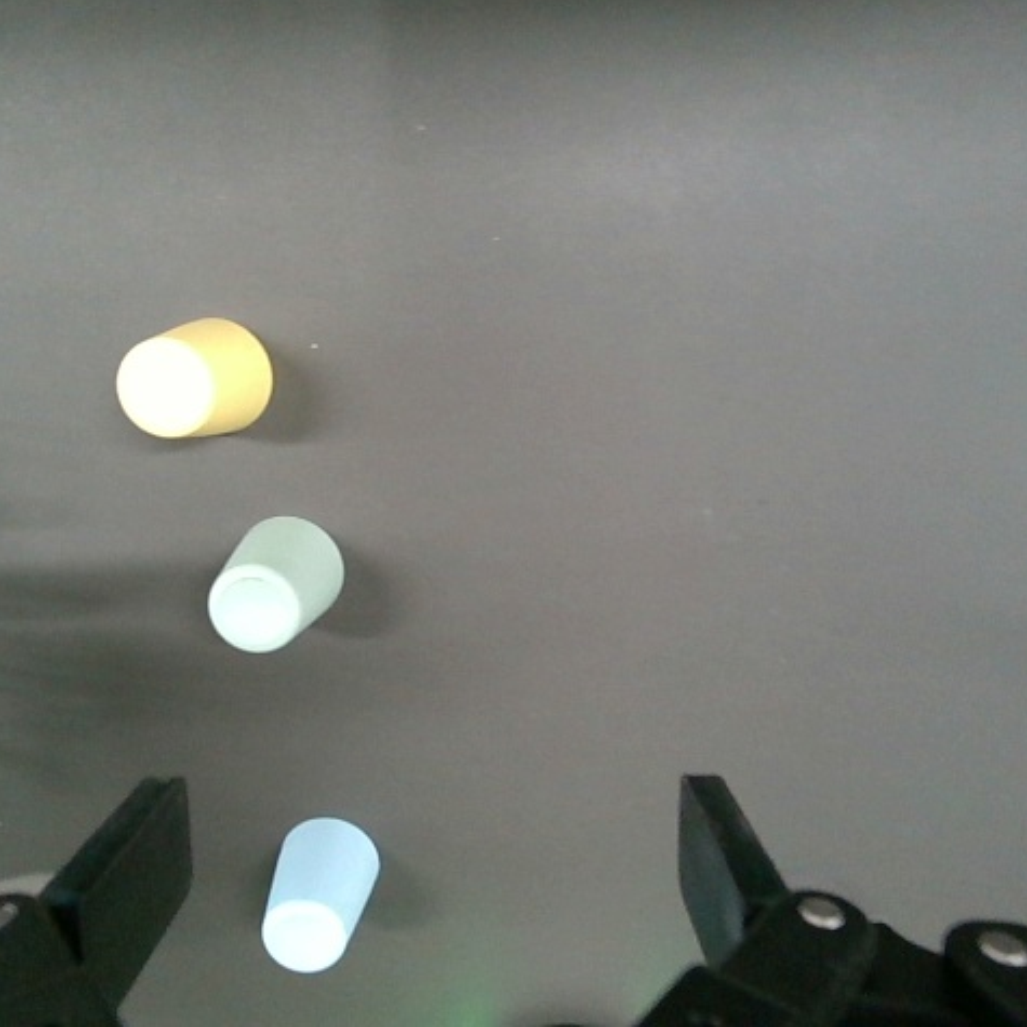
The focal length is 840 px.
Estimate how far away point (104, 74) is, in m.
0.514
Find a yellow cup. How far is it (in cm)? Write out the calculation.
Pixel: (199, 379)
Edges: (186, 325), (202, 434)
Apparent size = √((202 − 186)² + (434 − 325)²) = 110 px
Physical size ≈ 6.8 cm
Depth = focal length × physical size / apparent size = 840 × 6.8 / 110 = 51.9 cm
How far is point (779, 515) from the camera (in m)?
0.566
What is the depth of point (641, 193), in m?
0.519
